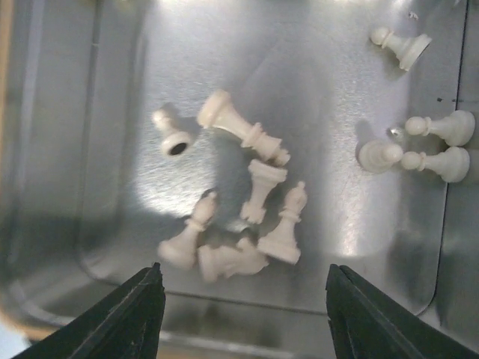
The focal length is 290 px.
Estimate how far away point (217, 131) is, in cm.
14.6
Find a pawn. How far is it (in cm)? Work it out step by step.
Location: (408, 48)
Endpoints: (382, 27), (419, 56)
Apparent span = sqrt((419 - 382)**2 + (56 - 27)**2) = 47 px
Real span ~ 2.2 cm
Distance = focal length * real span / apparent span = 290 * 2.2 / 47 = 13.6 cm
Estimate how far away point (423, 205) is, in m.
0.14
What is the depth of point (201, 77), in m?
0.15
